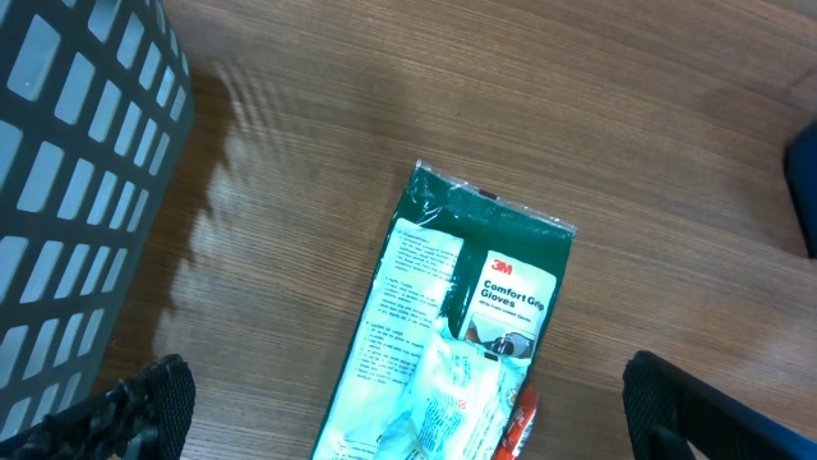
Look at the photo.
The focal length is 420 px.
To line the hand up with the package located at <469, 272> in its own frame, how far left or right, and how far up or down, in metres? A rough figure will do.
0.04 meters right, 0.09 meters down
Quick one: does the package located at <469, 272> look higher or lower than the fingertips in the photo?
Higher
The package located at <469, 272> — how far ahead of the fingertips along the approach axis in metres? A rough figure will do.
About 0.19 meters
